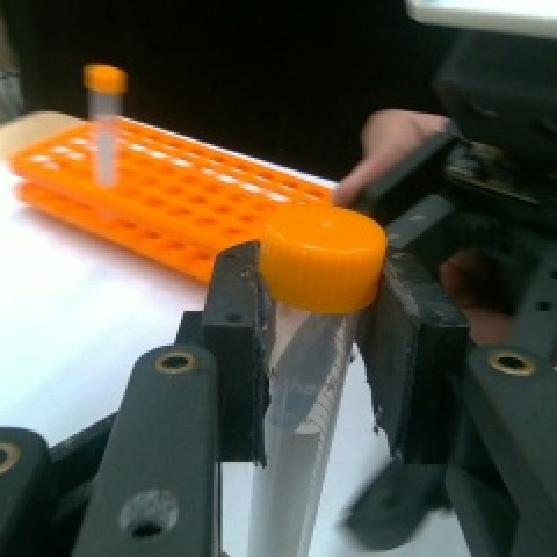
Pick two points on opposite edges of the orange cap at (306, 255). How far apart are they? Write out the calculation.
Physical size ≈ 2.2 cm
Endpoints: (261, 246), (380, 270)
Size in the image = sqrt((380 - 261)^2 + (270 - 246)^2) = 121 px
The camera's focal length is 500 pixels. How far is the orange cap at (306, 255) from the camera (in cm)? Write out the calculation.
Distance = focal length * physical size / size in the image = 500 * 2.2 / 121 = 9.1 cm
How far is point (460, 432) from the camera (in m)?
0.075
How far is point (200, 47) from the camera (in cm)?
114.8
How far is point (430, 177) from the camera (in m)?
0.156
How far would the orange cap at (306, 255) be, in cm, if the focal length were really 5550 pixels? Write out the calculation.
Distance = focal length * physical size / size in the image = 5550 * 2.2 / 121 = 100.9 cm
